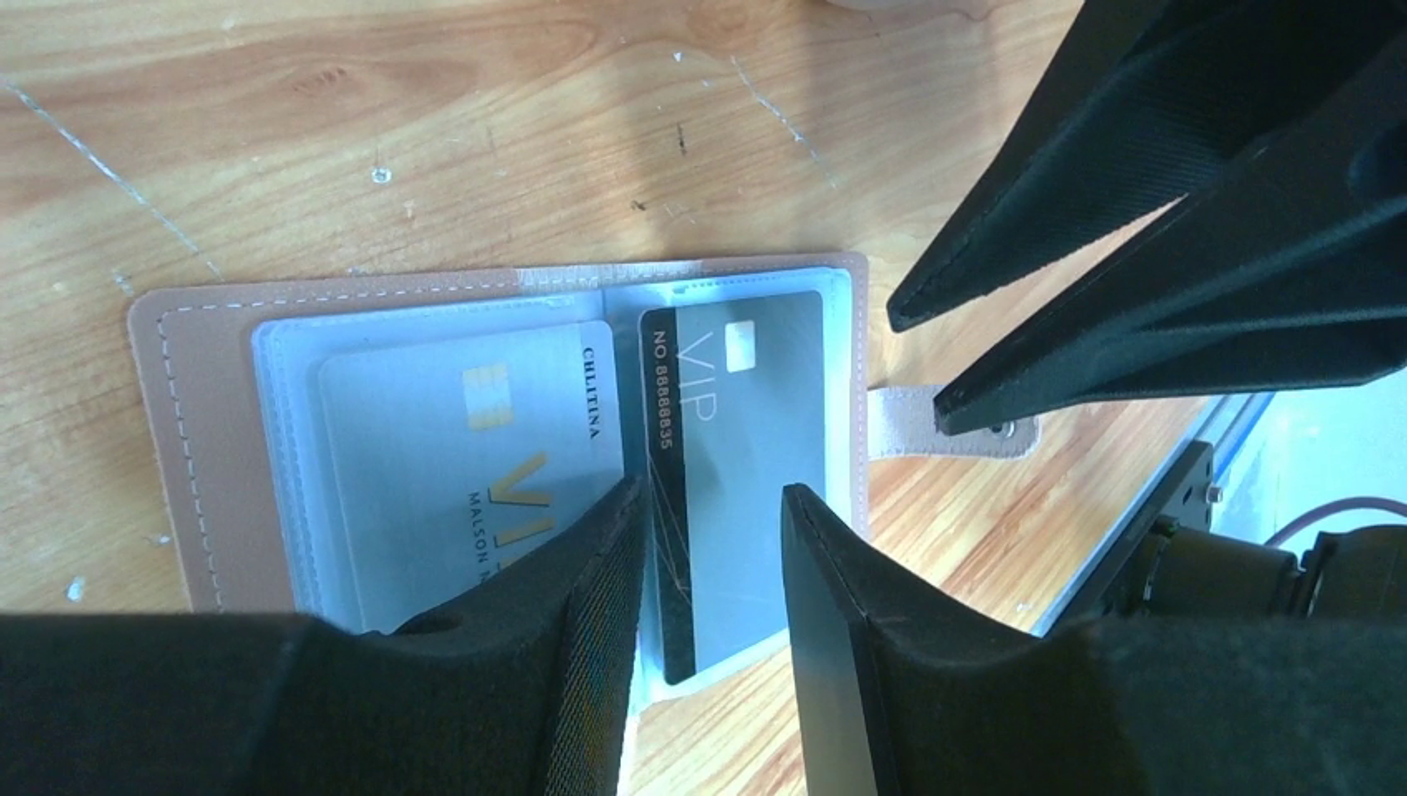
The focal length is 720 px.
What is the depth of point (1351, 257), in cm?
11.3
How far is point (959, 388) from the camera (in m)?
0.139
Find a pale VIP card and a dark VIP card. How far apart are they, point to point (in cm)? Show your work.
Pale VIP card: at (472, 422), depth ≈ 12.6 cm
Dark VIP card: at (730, 352), depth ≈ 15.9 cm
Gap across the image ≈ 4.8 cm
Depth gap = 15.9 - 12.6 = 3.3 cm
Distance = √(gap across the image² + depth gap²) = √(4.8² + 3.3²) = 5.8 cm
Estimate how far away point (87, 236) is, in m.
0.096
